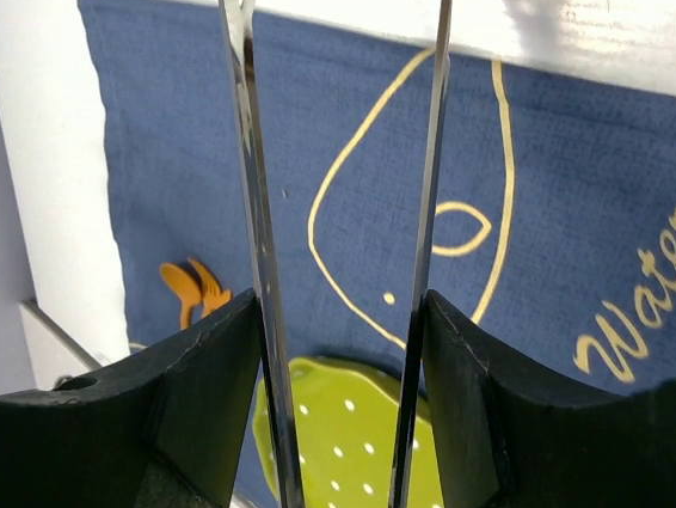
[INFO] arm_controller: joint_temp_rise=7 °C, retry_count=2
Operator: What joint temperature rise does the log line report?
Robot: The log line reports a joint temperature rise of 7 °C.
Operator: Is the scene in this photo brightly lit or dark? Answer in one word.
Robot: Bright
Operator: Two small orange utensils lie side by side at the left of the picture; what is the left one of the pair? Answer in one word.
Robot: Spoon
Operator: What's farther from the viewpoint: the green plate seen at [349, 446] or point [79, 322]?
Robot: point [79, 322]
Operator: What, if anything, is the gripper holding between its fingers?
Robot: The gripper is not holding anything.
